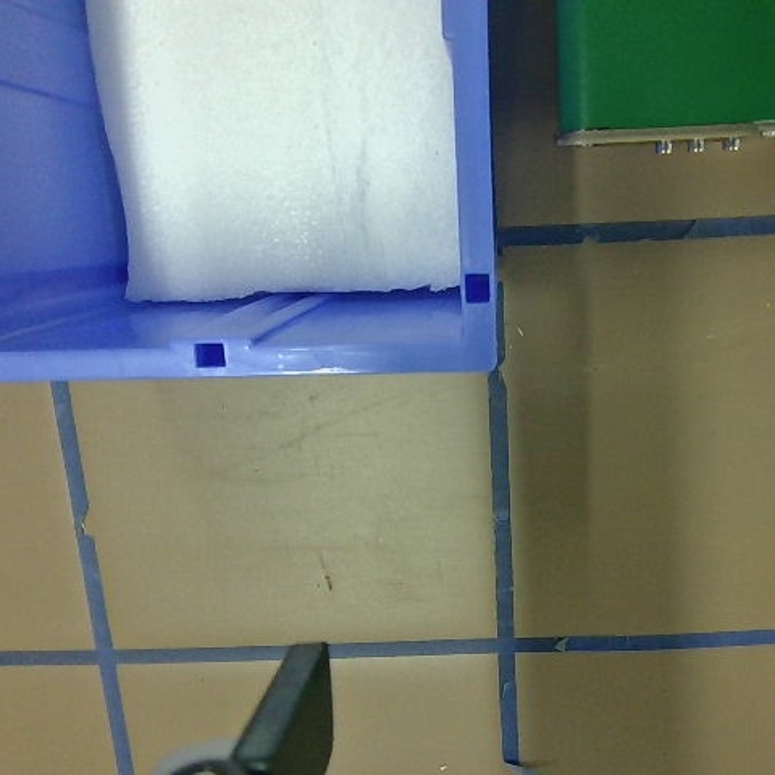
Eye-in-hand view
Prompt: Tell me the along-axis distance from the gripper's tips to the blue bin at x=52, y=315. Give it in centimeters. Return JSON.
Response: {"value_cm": 16.2}

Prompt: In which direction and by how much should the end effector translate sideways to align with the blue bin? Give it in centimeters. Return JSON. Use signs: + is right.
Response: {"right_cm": -19.9}

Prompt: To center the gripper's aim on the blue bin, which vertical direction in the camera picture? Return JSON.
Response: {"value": "up"}

